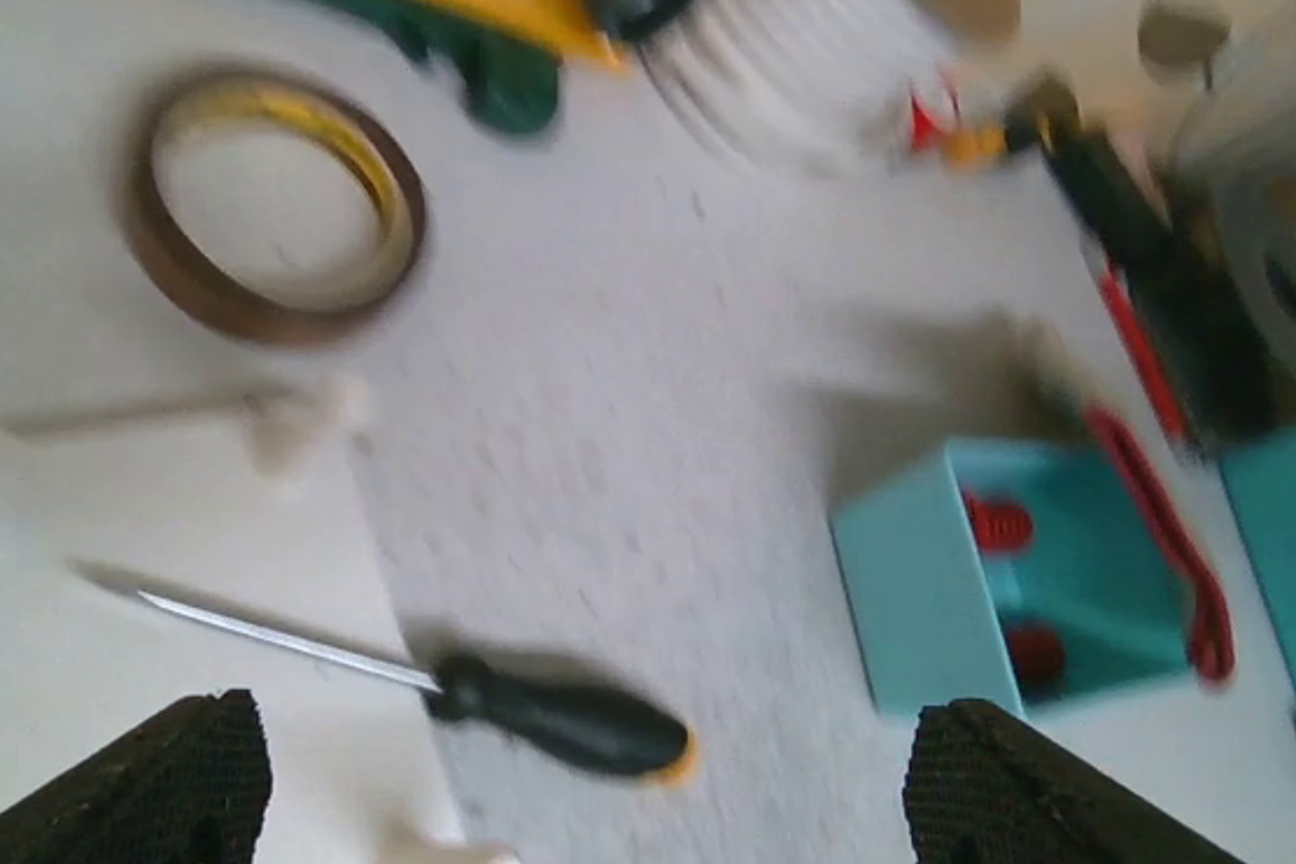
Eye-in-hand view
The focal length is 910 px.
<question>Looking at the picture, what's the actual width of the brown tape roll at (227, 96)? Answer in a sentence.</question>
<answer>That'd be about 9.2 centimetres.</answer>
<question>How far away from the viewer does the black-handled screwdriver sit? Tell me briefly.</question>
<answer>Somewhere near 28.5 centimetres.</answer>
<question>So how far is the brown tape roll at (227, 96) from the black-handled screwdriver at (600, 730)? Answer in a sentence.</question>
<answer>I'd say 24.0 centimetres.</answer>
